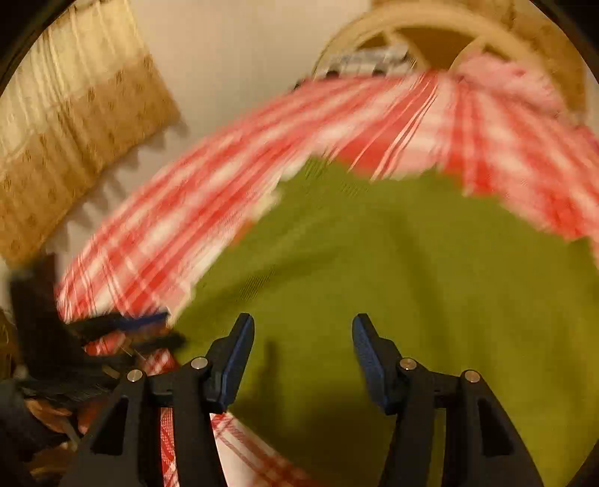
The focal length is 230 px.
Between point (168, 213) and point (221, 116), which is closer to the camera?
point (168, 213)

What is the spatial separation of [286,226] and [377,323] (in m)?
0.115

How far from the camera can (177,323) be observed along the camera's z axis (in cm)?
17.9

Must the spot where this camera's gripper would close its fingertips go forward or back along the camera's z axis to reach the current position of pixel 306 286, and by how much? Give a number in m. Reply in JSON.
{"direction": "forward", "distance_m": 0.044}

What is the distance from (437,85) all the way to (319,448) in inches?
43.76

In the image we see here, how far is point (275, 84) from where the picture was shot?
157.3 cm

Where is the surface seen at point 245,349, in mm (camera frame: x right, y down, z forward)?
(-26, 42, 98)

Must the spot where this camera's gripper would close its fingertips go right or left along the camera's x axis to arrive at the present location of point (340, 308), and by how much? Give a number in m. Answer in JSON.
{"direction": "right", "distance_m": 0.027}

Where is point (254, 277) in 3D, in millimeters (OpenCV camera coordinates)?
(-38, 15, 180)

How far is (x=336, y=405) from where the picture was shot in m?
0.116

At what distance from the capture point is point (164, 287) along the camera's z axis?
238mm

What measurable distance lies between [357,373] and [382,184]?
0.640 feet

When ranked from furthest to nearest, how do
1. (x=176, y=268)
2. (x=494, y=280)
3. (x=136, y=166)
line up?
(x=136, y=166), (x=176, y=268), (x=494, y=280)

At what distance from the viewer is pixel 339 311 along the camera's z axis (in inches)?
6.13

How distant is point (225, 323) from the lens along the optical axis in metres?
0.172

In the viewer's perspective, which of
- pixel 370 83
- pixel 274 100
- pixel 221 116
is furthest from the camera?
pixel 221 116

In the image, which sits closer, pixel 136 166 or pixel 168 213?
pixel 168 213

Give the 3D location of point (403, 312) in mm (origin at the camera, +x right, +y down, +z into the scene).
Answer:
(70, 37, 142)

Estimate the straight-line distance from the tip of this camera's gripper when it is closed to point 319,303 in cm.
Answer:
3.6

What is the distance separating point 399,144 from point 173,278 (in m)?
0.375

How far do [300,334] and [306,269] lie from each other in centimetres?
5.2

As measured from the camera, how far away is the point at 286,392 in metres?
0.128

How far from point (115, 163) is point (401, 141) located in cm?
147.2

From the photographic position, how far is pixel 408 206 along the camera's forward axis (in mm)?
206

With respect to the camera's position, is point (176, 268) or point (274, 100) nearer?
point (176, 268)

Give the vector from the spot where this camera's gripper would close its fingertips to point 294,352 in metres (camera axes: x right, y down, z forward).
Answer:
(-0.006, 0.027, 0.016)

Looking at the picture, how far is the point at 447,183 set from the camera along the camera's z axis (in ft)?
0.655
